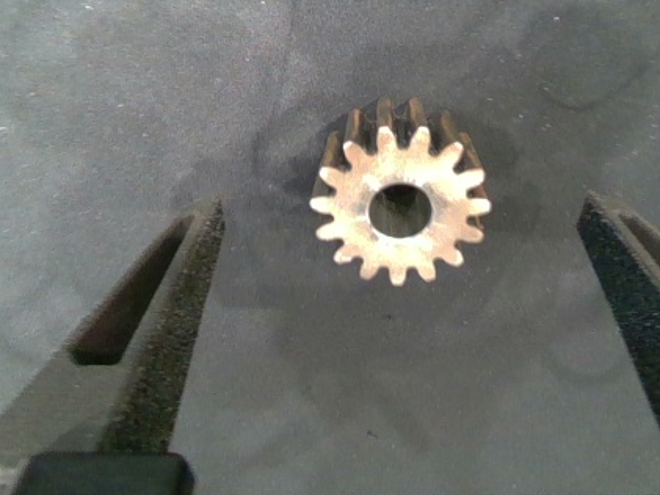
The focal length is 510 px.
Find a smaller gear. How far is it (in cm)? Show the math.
Pixel: (402, 210)
Edge pixels: (319, 171), (485, 212)
Size in pixels = √((485 - 319)² + (212 - 171)²) = 171 px
True size ≈ 4.1 cm
Distance from the camera = focal length · true size / size in pixels = 510 · 4.1 / 171 = 12.2 cm
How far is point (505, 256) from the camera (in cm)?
15.7
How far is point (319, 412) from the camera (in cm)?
19.5
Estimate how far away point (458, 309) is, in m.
0.168
